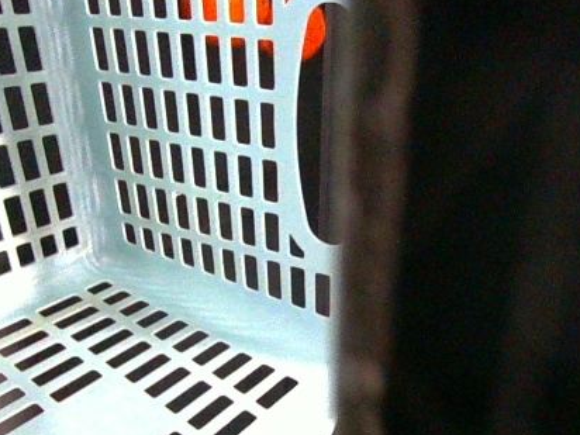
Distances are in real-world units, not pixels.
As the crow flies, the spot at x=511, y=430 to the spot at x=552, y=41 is 3.9 centimeters.
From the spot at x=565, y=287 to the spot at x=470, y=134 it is 1.8 centimeters.
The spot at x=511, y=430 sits 5.6 centimeters from the camera.
